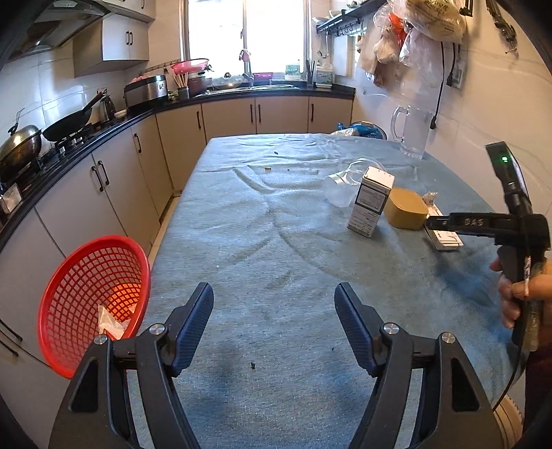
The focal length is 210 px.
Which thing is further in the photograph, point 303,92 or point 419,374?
point 303,92

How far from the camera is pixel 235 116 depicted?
1281 millimetres

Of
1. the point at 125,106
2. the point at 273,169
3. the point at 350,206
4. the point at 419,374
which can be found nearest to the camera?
the point at 419,374

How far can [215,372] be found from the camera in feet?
0.43

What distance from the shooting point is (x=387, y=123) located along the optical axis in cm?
92.8

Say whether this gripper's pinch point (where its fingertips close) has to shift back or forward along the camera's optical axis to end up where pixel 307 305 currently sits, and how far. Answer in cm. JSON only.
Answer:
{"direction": "forward", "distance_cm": 5.0}

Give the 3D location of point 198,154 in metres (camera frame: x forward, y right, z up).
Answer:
(1.438, -0.565, 0.561)

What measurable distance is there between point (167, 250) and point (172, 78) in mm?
1829

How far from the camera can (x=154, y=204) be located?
1.27 metres

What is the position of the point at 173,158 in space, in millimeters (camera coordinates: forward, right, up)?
(1420, -767, 545)

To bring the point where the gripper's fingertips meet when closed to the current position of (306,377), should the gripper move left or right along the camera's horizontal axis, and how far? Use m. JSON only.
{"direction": "right", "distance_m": 0.025}

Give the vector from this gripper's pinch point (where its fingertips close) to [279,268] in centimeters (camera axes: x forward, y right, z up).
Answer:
(8.1, 0.6, -0.4)

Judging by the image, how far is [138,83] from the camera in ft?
3.15

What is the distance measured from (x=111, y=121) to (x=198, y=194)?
142.0 cm

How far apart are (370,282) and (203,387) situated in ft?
0.59

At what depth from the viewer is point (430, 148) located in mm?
656

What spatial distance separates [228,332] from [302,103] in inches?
58.00

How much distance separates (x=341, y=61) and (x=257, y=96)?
2.461ft

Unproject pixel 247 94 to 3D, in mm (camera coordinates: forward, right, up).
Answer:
(1193, -181, 902)

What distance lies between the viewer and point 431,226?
212 mm

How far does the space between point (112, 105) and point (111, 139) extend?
2.241ft

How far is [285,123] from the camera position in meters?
1.34

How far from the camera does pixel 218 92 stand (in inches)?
51.11

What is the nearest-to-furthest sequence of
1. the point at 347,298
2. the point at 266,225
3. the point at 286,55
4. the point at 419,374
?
the point at 347,298 < the point at 419,374 < the point at 266,225 < the point at 286,55

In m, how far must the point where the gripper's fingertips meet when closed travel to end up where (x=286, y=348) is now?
0.06

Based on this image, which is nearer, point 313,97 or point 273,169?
point 273,169

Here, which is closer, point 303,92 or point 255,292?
point 255,292
